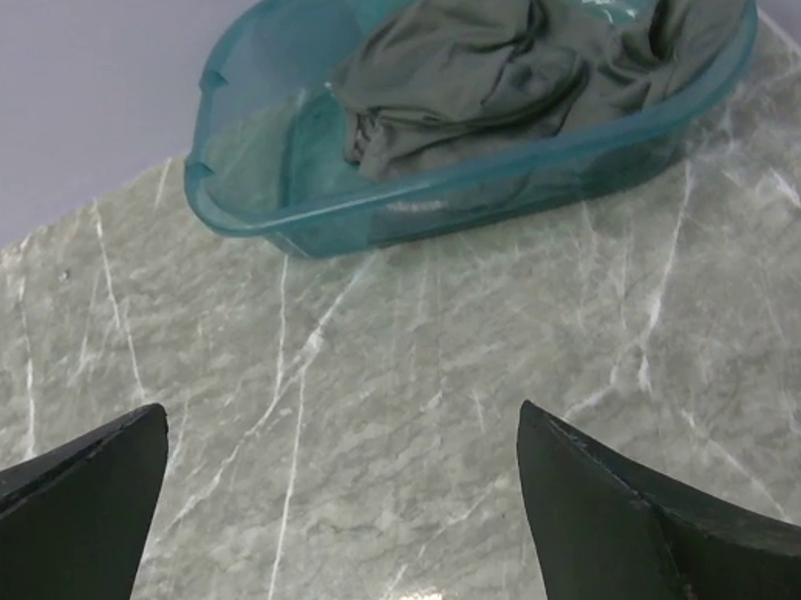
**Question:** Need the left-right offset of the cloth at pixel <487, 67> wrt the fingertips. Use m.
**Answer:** right 0.093

